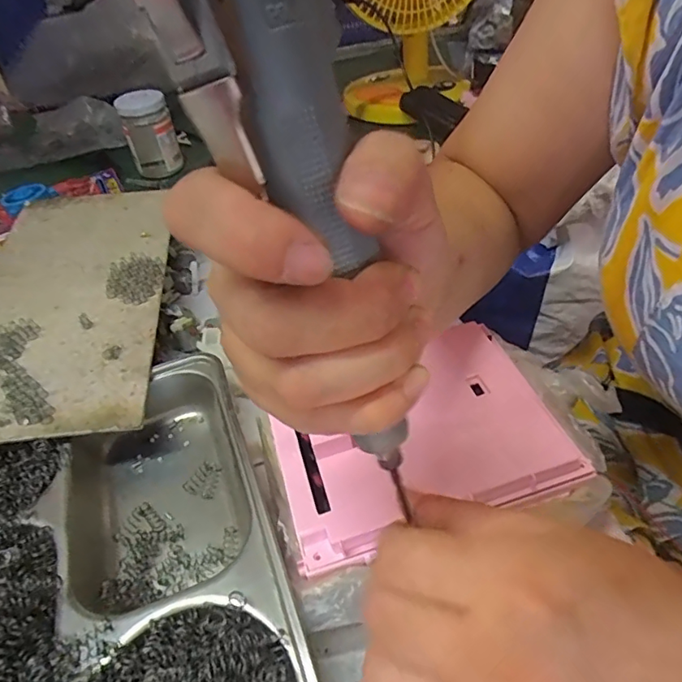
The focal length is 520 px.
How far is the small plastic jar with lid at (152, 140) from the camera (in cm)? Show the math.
Edges: (134, 90), (164, 178)
True span: about 12.3 cm
Span in the image = sqrt((164 - 134)^2 + (178 - 90)^2) = 93 px
Depth = focal length * true span / span in the image = 520 * 12.3 / 93 = 68.8 cm
